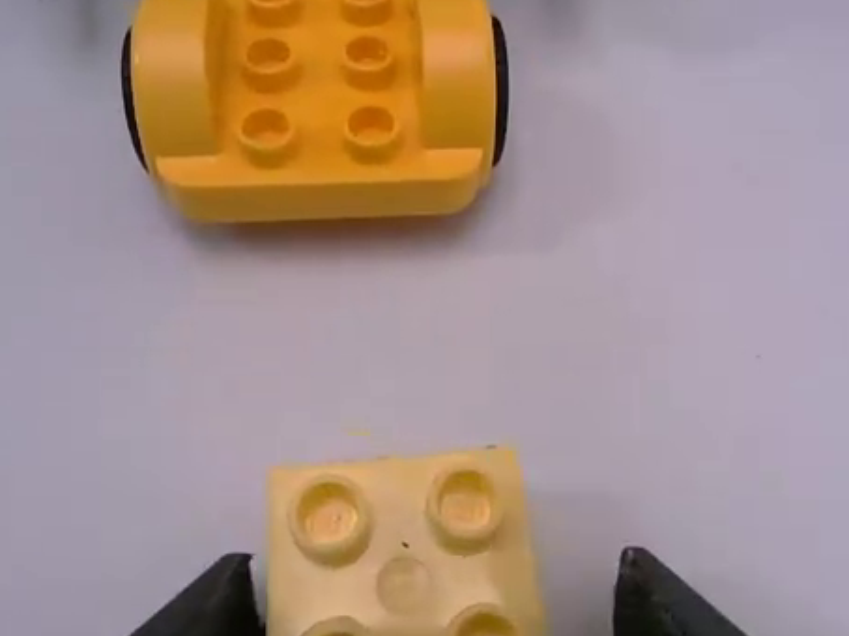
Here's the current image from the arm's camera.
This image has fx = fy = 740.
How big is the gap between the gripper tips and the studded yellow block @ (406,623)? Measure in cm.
1.5

